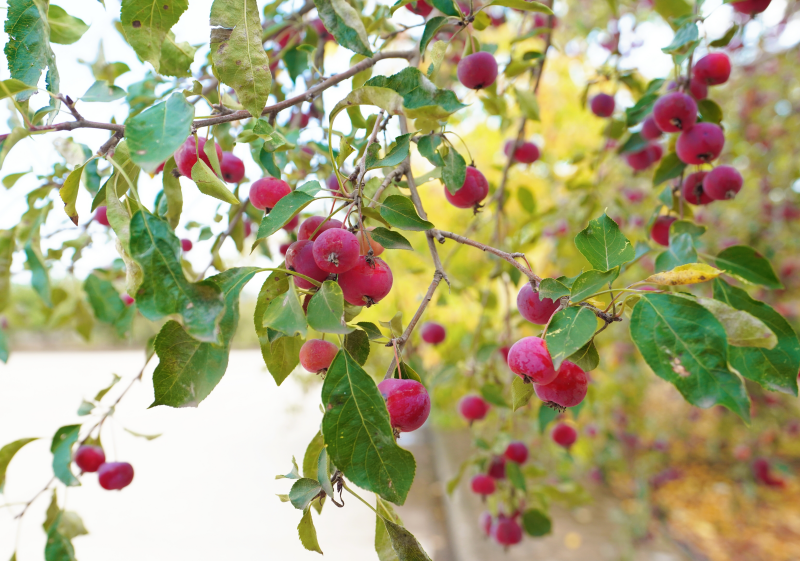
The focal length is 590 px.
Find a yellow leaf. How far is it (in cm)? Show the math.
Pixel: (685, 275)
Edge pixels: (644, 280), (721, 271)
Apparent size = √((721 − 644)² + (280 − 271)²) = 78 px
Physical size ≈ 3.4 cm
Depth = focal length × physical size ÷ apparent size = 590 × 3.4 ÷ 78 = 25.7 cm
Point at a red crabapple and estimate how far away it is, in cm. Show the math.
Pixel: (405, 403)
Edge pixels: (390, 378), (419, 426)
Apparent size = √((419 − 390)² + (426 − 378)²) = 56 px
Physical size ≈ 2.5 cm
Depth = focal length × physical size ÷ apparent size = 590 × 2.5 ÷ 56 = 26.3 cm
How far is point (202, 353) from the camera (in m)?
0.245
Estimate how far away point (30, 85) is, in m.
0.288
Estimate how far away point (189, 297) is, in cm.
22.6
